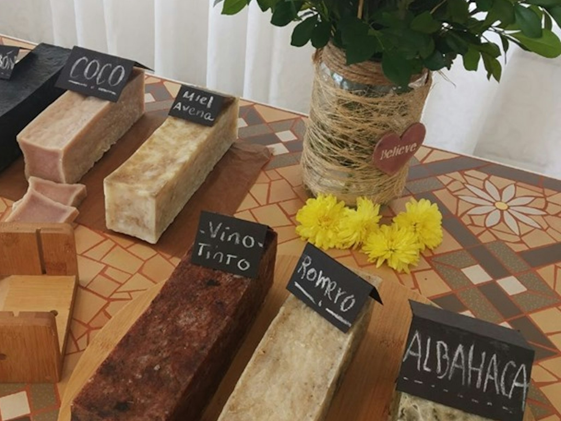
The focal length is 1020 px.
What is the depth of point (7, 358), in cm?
77.4
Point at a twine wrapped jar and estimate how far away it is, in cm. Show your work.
Pixel: (355, 127)
Endpoints: (345, 202), (366, 62)
Span in pixels = √((366 − 345)² + (202 − 62)²) = 142 px
Real span ≈ 12.2 cm
Distance from the camera = focal length × real span ÷ span in pixels = 1020 × 12.2 ÷ 142 = 87.6 cm
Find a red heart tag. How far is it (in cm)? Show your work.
Pixel: (397, 149)
Endpoints: (376, 166), (424, 126)
Span in pixels = √((424 − 376)² + (166 − 126)²) = 62 px
Real span ≈ 5.5 cm
Distance from the camera = focal length × real span ÷ span in pixels = 1020 × 5.5 ÷ 62 = 90.5 cm
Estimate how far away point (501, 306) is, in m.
0.890
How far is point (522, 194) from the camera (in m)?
1.027
